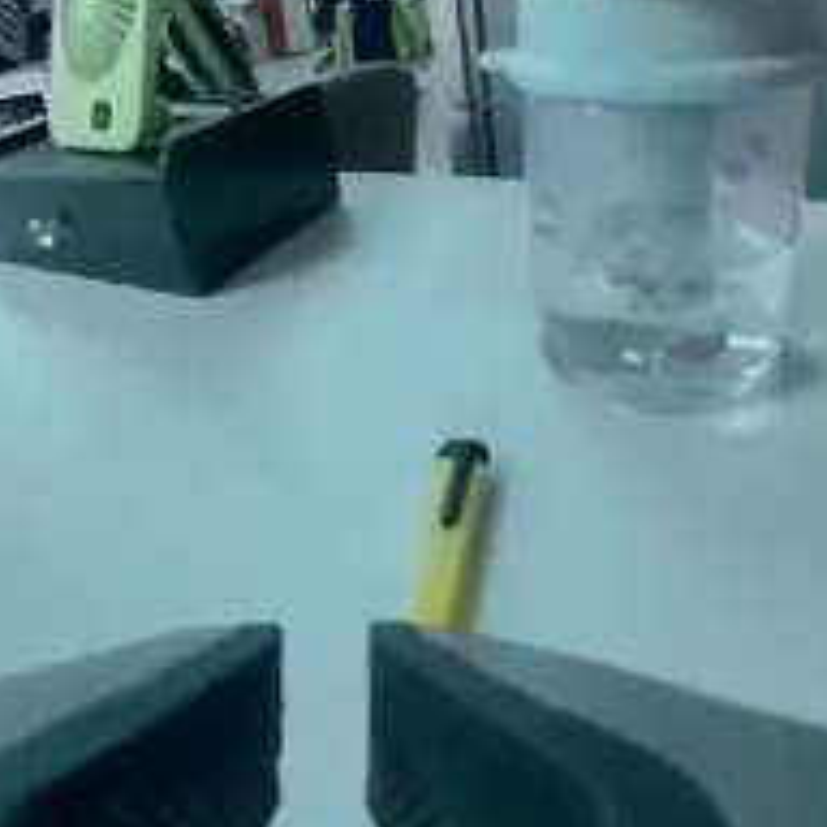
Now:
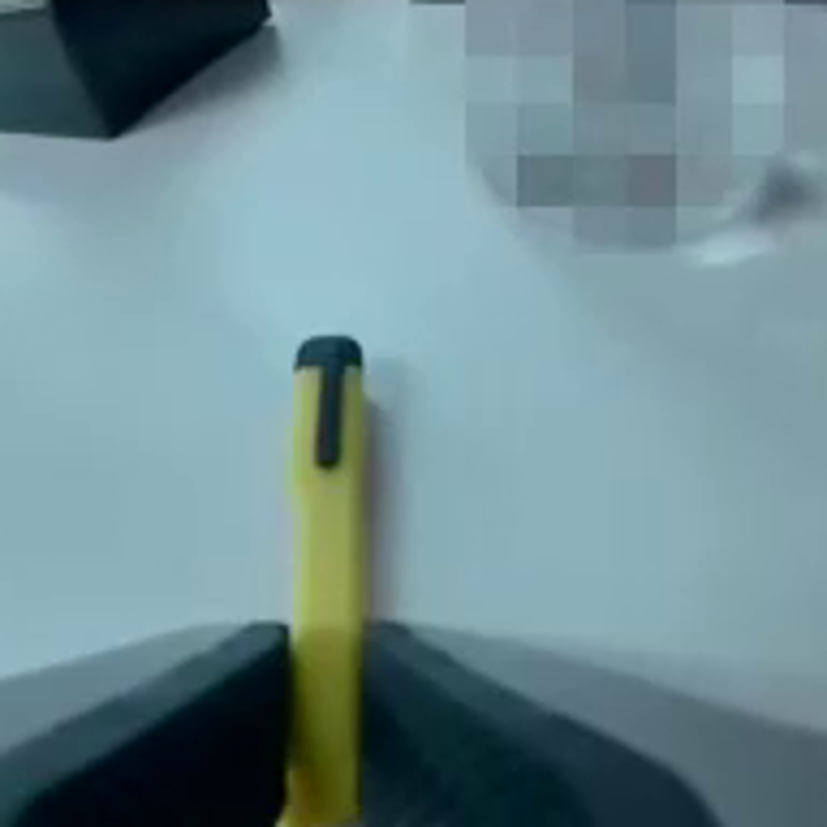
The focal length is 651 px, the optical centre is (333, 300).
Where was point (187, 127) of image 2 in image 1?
[270, 290]
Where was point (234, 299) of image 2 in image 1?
[307, 444]
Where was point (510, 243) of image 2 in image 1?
[564, 407]
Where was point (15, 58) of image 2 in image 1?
[117, 217]
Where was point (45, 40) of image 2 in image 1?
[151, 207]
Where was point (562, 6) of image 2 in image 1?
[615, 222]
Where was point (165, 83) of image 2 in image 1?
[251, 250]
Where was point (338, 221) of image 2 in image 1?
[413, 388]
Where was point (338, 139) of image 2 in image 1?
[409, 315]
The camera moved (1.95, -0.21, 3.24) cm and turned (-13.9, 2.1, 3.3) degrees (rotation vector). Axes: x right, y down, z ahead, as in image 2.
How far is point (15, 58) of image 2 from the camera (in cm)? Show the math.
In image 1: (117, 217)
Lens distortion: too large to triangulate
Estimated depth ~ 28.1 cm
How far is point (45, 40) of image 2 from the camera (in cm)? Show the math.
In image 1: (151, 207)
Lens distortion: too large to triangulate
Estimated depth ~ 26.2 cm
